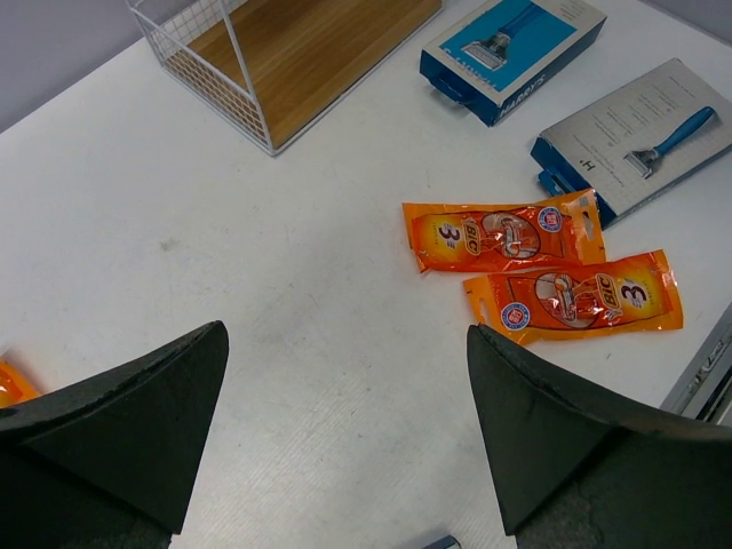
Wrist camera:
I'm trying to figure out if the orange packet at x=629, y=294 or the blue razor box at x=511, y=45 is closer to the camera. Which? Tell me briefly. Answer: The orange packet.
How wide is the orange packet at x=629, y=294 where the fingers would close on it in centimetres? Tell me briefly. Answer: 6.4 cm, roughly.
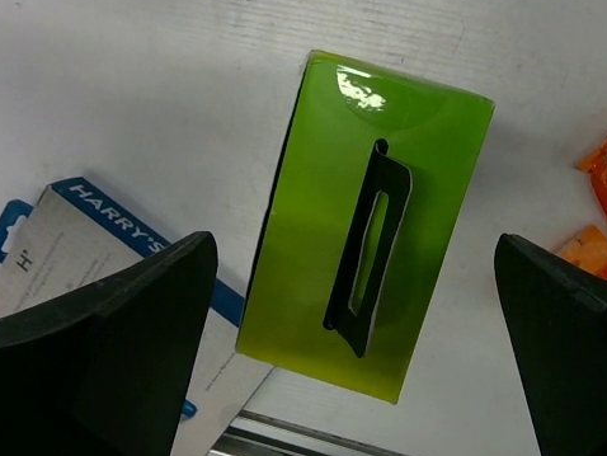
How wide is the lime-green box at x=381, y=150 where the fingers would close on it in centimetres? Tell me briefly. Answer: 5.2 cm, roughly.
